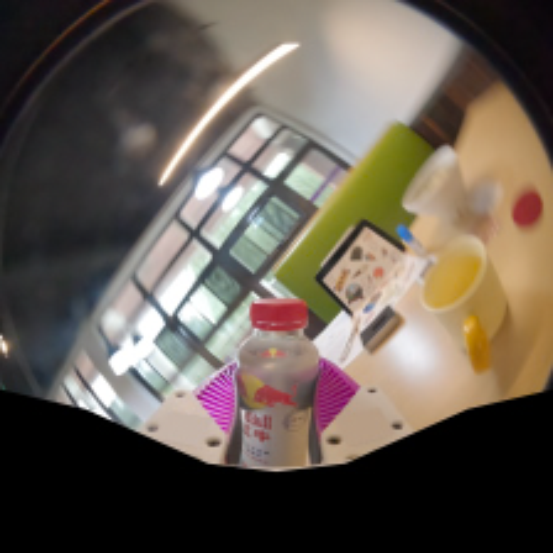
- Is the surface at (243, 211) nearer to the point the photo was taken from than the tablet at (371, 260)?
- no
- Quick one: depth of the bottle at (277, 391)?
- The camera is 9.5 centimeters from the bottle at (277, 391).
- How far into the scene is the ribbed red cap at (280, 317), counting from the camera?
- Roughly 10.3 centimeters.
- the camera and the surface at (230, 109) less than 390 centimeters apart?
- yes
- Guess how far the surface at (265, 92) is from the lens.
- Roughly 216.8 centimeters from the viewpoint.
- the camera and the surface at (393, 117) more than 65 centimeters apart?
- yes
